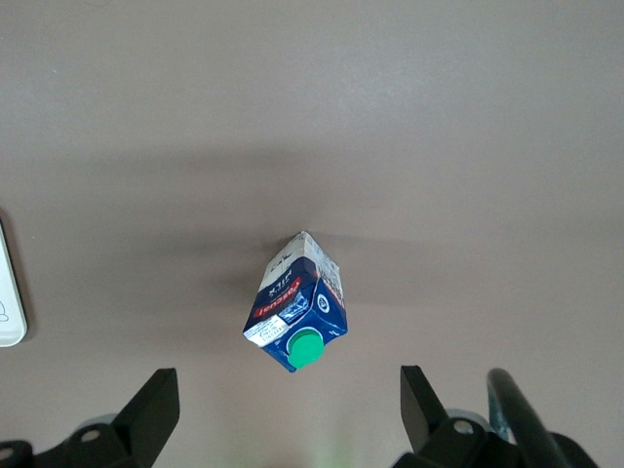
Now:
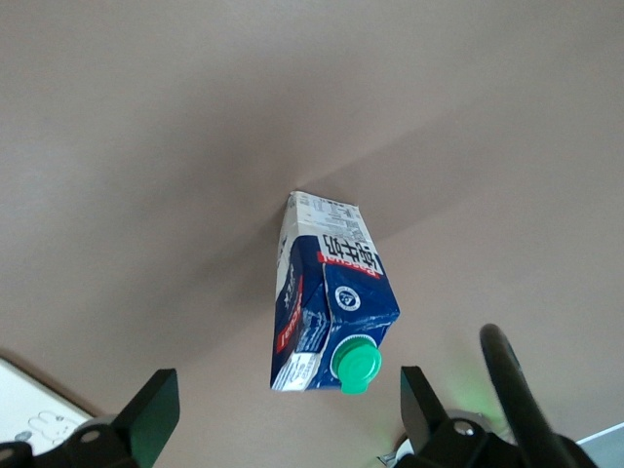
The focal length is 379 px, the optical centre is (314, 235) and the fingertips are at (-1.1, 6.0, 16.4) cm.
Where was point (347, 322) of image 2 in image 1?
[317, 315]
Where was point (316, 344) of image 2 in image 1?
[291, 318]
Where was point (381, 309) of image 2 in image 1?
[338, 323]
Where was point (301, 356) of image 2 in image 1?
[278, 320]
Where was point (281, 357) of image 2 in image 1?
[258, 319]
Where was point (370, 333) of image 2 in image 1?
[323, 334]
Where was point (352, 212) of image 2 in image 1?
[335, 267]
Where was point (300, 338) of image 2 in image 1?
[286, 308]
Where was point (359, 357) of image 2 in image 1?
[311, 342]
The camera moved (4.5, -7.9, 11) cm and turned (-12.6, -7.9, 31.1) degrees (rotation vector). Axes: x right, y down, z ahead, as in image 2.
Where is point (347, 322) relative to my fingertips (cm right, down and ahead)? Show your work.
Match in image 1: (317, 315)
Lens distortion: small
Corrected for the turn = (317, 315) rotated by (12.6, 7.9, -31.1) degrees = (386, 208)
Parallax in y = 208 − 322 = -114 px
Pixels from centre = 208 − 235 = -27 px
Depth = (focal length × move down − pixels from centre × move ahead) / parallax = (379 × (-7.9) − (-27) × 11) / (-114) = (-2994.1 − (-297)) / (-114) = -2697.1 / (-114) = 23.7 cm
Right of the camera = (x − centre x) × depth / focal length = (347 − 314) × 23.7 / 379 = 2.1 cm
Down from the camera = (y − centre y) × depth / focal length = (322 − 235) × 23.7 / 379 = 5.4 cm
From the fingertips = (right, down, depth) − fingertips = (2.1, 5.4, 23.7) − (-1.1, 6.0, 16.4) = (3.2, -0.6, 7.3) cm
Would closing now pinch that exact spot? no
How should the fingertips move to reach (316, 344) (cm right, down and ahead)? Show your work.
Match in image 1: (291, 318)
Lens distortion: small
Corrected for the turn = (291, 318) rotated by (12.6, 7.9, -31.1) degrees = (365, 224)
Parallax in y = 224 − 344 = -120 px
Pixels from centre = 224 − 235 = -11 px
Depth = (focal length × move down − pixels from centre × move ahead) / parallax = (379 × (-7.9) − (-11) × 11) / (-120) = (-2994.1 − (-121)) / (-120) = -2873.1 / (-120) = 23.9 cm
Right of the camera = (x − centre x) × depth / focal length = (316 − 314) × 23.9 / 379 = 0.1 cm
Down from the camera = (y − centre y) × depth / focal length = (344 − 235) × 23.9 / 379 = 6.9 cm
From the fingertips = (right, down, depth) − fingertips = (0.1, 6.9, 23.9) − (-1.1, 6.0, 16.4) = (1.2, 0.9, 7.5) cm
Would closing now pinch that exact spot? no
